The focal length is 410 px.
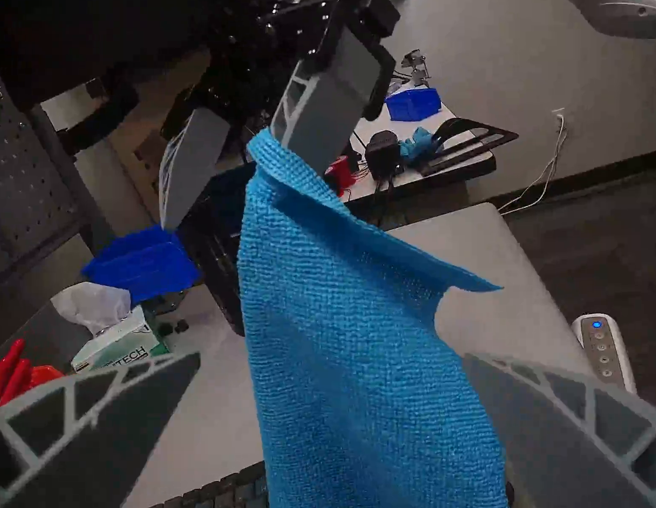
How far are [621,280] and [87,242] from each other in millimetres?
1926

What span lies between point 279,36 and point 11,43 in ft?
1.377

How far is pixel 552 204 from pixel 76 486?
2.683 m

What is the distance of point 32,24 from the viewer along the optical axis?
1.308 feet

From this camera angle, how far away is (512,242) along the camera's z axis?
0.541m

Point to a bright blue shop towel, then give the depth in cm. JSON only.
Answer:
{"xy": [363, 380], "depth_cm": 15.7}

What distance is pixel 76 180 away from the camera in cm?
65.6

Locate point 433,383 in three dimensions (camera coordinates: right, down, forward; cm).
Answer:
(4.2, 5.1, 16.0)

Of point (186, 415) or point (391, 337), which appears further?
point (186, 415)

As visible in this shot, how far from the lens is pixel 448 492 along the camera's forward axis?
0.534 feet

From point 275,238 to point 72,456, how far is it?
101 millimetres

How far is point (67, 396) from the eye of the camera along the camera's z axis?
76 millimetres

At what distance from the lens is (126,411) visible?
80 millimetres

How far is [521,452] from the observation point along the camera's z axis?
8.7 centimetres

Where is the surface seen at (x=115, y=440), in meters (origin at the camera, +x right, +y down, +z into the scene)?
(-0.041, 0.036, 0.075)

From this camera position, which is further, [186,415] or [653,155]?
[653,155]

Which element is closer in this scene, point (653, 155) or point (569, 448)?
point (569, 448)

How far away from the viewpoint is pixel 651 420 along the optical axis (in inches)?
2.56
